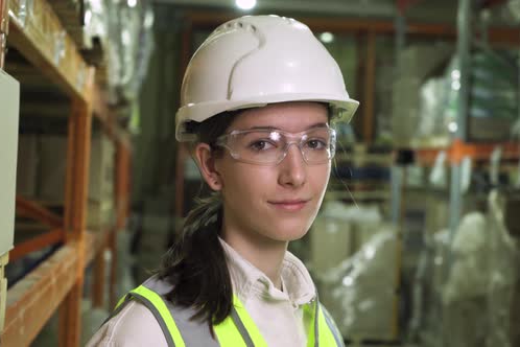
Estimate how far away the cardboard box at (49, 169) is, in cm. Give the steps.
Opposite edges: (53, 135), (50, 202)
Physical size ≈ 36.6 cm
Apparent size = sqrt((53 - 50)^2 + (202 - 135)^2) = 67 px
Focal length ≈ 640 px
Depth = focal length * physical size / apparent size = 640 * 36.6 / 67 = 349.6 cm
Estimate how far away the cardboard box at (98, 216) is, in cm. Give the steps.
Opposite edges: (93, 199), (93, 230)
Physical size ≈ 19.5 cm
Apparent size = 230 - 199 = 31 px
Depth = focal length * physical size / apparent size = 640 * 19.5 / 31 = 402.6 cm
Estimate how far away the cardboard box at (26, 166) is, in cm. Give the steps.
Opposite edges: (29, 134), (25, 196)
Physical size ≈ 32.7 cm
Apparent size = sqrt((29 - 25)^2 + (196 - 134)^2) = 62 px
Depth = focal length * physical size / apparent size = 640 * 32.7 / 62 = 337.5 cm
